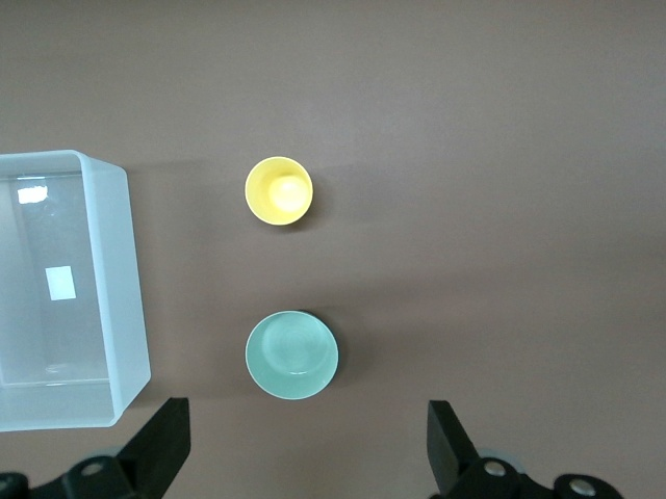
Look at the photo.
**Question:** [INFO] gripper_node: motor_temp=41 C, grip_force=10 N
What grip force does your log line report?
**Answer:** 10 N

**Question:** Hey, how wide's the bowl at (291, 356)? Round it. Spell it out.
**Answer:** twelve centimetres

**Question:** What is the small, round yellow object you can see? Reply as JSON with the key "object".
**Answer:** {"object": "cup"}

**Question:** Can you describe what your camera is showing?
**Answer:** I see a yellow cup and a teal bowl on a plain grey-brown surface, with a clear plastic bin on the left and two black gripper fingers at the bottom.

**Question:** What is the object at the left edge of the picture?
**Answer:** A clear plastic bin

